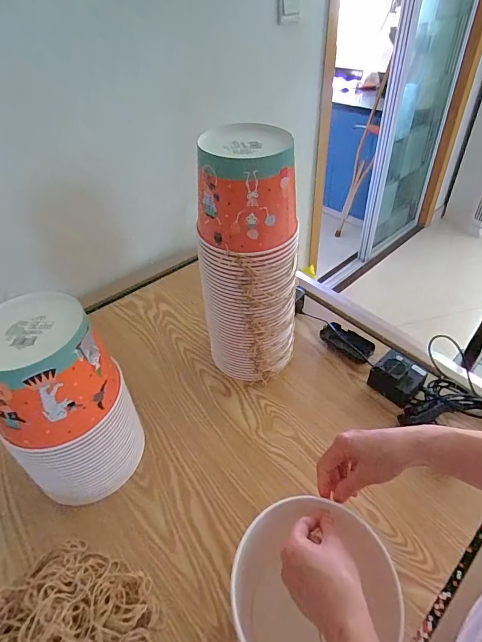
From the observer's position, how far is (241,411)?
2.255ft

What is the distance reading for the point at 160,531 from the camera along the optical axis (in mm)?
558

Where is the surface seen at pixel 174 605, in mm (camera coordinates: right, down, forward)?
(-80, 343, 496)

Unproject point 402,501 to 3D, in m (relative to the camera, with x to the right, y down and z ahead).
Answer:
(0.232, 0.256, 0.562)

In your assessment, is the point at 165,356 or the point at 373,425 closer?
the point at 373,425

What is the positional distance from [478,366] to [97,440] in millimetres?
1111

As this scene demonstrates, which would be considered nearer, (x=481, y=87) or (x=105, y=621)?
(x=105, y=621)

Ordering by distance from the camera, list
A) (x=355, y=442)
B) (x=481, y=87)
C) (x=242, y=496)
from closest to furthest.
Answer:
(x=355, y=442)
(x=242, y=496)
(x=481, y=87)

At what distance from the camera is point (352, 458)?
1.462 ft

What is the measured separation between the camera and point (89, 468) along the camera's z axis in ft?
1.946

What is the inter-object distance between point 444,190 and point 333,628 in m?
2.695

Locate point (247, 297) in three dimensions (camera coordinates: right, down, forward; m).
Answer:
(0.011, -0.040, 0.583)

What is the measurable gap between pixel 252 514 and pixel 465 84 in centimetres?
256.9

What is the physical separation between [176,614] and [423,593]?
1.000 ft

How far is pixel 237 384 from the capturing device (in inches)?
28.48

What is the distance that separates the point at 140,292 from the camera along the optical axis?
3.093ft

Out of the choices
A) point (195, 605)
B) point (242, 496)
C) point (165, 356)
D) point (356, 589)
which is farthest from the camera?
point (165, 356)

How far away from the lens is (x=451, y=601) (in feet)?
1.639

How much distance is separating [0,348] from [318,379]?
517 mm

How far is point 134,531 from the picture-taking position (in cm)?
55.8

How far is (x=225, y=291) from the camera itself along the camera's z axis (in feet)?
1.934

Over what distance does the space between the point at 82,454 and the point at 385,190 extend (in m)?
2.122

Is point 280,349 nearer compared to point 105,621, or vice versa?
point 105,621
